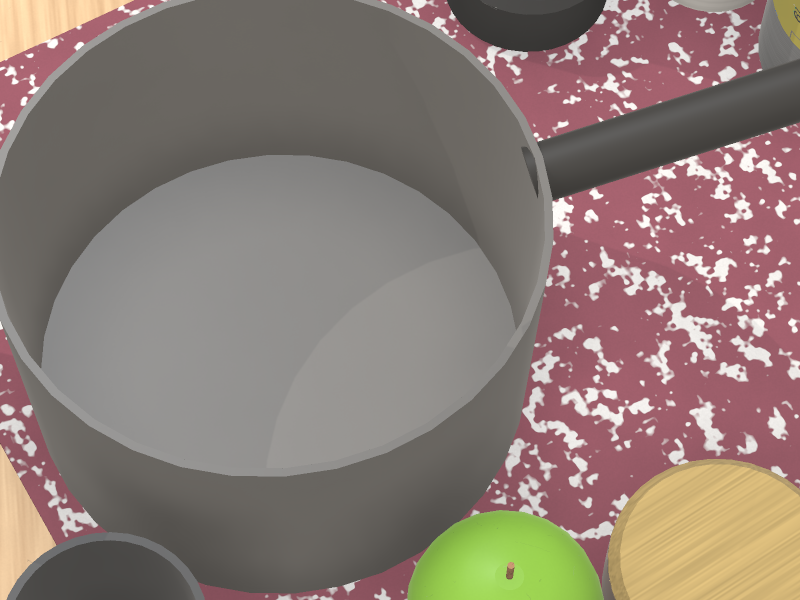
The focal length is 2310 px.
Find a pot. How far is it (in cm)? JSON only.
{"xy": [297, 274], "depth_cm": 92.7}
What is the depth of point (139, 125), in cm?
90.4
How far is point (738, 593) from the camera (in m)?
0.832
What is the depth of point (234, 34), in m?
0.879
